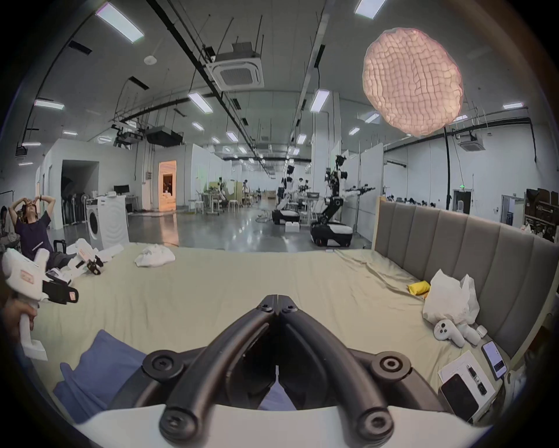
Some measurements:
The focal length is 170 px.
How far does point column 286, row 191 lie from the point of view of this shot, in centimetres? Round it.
About 404 centimetres from the camera.

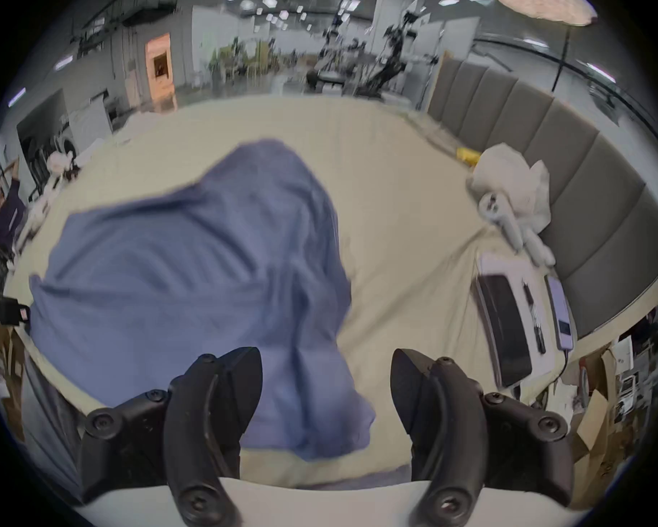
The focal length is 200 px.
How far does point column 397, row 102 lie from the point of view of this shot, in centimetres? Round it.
About 183 centimetres from the camera.

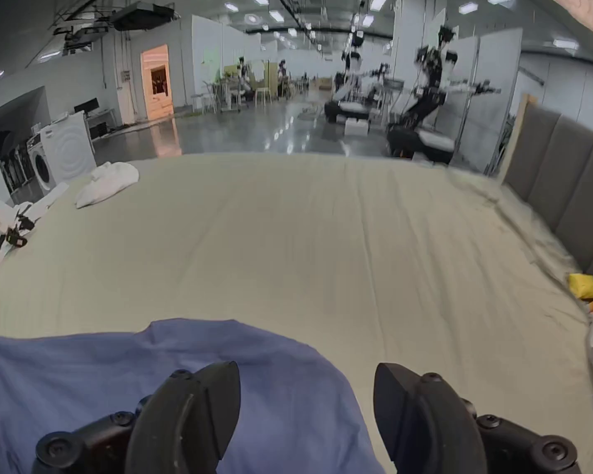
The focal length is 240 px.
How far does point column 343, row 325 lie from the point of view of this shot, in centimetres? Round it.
About 24 centimetres from the camera.

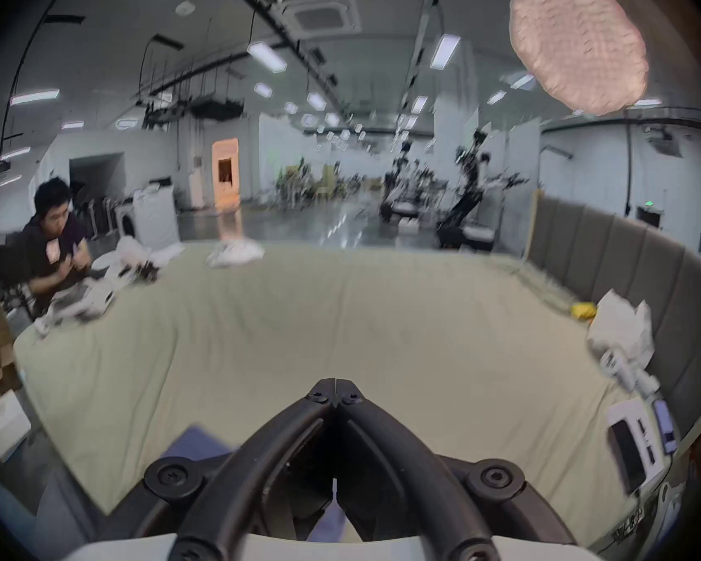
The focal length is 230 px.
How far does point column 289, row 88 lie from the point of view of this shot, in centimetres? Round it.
About 537 centimetres from the camera.

